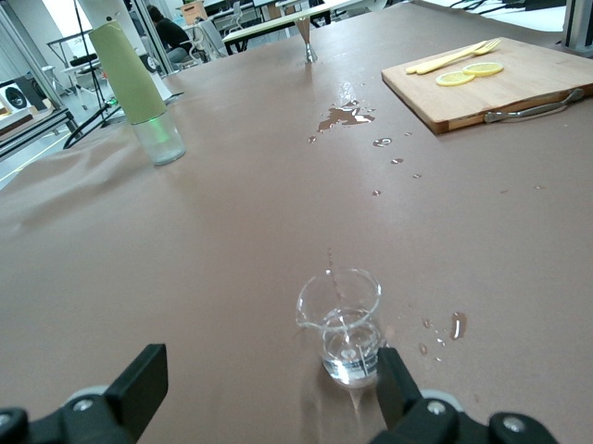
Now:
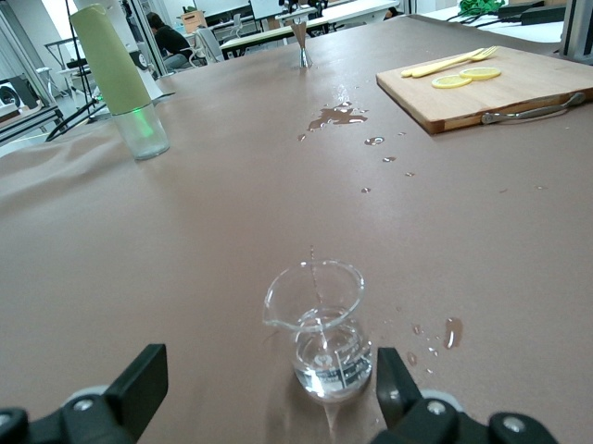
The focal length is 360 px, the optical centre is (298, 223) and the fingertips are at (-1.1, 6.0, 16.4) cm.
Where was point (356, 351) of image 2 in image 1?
[375, 345]
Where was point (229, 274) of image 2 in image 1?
[255, 278]
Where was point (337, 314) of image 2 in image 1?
[357, 313]
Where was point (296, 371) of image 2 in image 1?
[324, 362]
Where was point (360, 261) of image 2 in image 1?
[374, 262]
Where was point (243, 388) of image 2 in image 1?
[278, 377]
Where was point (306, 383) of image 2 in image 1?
[332, 372]
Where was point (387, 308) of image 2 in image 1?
[400, 305]
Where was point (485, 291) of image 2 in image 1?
[487, 288]
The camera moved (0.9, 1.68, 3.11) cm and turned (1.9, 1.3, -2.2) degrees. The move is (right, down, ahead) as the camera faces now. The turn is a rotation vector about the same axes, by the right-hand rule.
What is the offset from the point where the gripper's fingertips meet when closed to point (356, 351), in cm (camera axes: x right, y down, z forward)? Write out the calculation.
Same point in image 1: (375, 345)
Lens distortion: small
Without the rotation = (375, 345) rotated by (-1.9, -1.3, 2.2) degrees = (362, 361)
Shift in y = 361 − 351 = 10 px
Pixels from centre = 361 − 223 = 138 px
Depth = (focal length × move down − pixels from centre × move ahead) ÷ shift = (360 × 1.68 − 138 × 3.11) ÷ 10 = (604.8 − 429.18) ÷ 10 = 175.62 ÷ 10 = 17.6 cm
Right of the camera = (x − centre x) × depth ÷ focal length = (356 − 298) × 17.6 ÷ 360 = 2.8 cm
Down from the camera = (y − centre y) × depth ÷ focal length = (351 − 223) × 17.6 ÷ 360 = 6.3 cm
Offset = (right, down, depth) − fingertips = (2.8, 6.3, 17.6) − (-1.1, 6.0, 16.4) = (3.9, 0.3, 1.2) cm
If I closed now, would that point be between the fingertips? maybe
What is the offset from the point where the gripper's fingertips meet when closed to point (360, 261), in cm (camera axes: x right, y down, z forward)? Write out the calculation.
Same point in image 1: (374, 262)
Lens distortion: small
Without the rotation = (374, 262) rotated by (-1.9, -1.3, 2.2) degrees = (364, 277)
Shift in y = 277 − 261 = 16 px
Pixels from centre = 277 − 223 = 54 px
Depth = (focal length × move down − pixels from centre × move ahead) ÷ shift = (360 × 1.68 − 54 × 3.11) ÷ 16 = (604.8 − 167.94) ÷ 16 = 436.86 ÷ 16 = 27.3 cm
Right of the camera = (x − centre x) × depth ÷ focal length = (360 − 298) × 27.3 ÷ 360 = 4.7 cm
Down from the camera = (y − centre y) × depth ÷ focal length = (261 − 223) × 27.3 ÷ 360 = 2.9 cm
Offset = (right, down, depth) − fingertips = (4.7, 2.9, 27.3) − (-1.1, 6.0, 16.4) = (5.8, -3.1, 10.9) cm
If I closed now, would that point be between the fingertips? no
